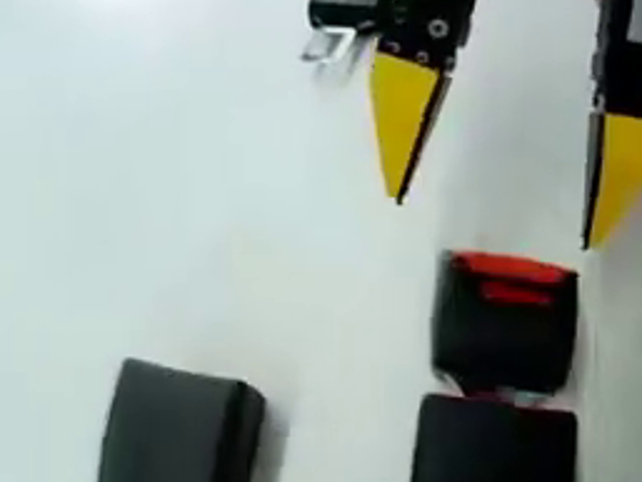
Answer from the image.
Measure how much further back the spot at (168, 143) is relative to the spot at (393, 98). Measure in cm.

around 11.1 cm

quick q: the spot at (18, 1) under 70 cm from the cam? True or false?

true

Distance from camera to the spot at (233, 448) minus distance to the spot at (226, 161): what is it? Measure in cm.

around -9.7 cm

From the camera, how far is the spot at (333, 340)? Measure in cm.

around 20.0 cm

